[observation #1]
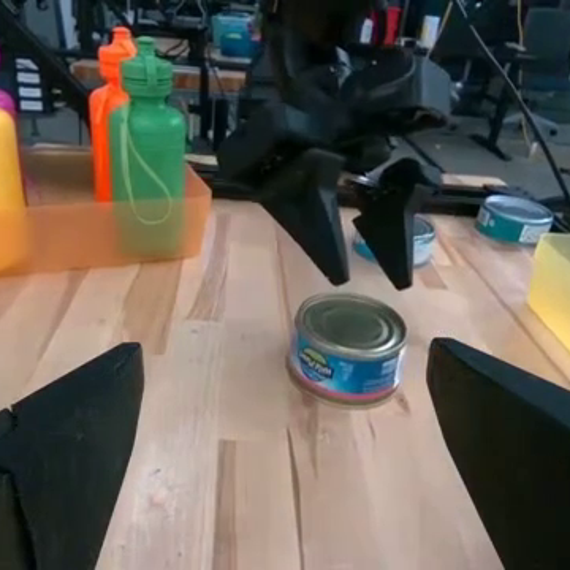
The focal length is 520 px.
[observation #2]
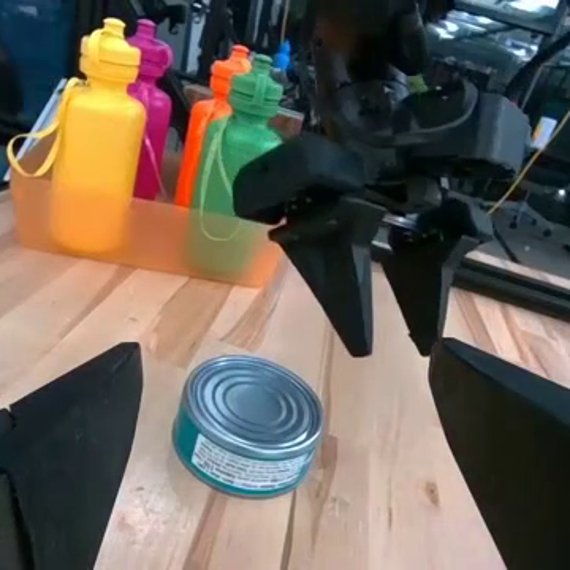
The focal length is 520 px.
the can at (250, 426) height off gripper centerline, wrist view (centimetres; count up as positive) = -11.9
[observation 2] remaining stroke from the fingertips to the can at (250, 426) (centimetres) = 14.1
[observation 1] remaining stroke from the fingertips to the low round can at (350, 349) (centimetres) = 21.3
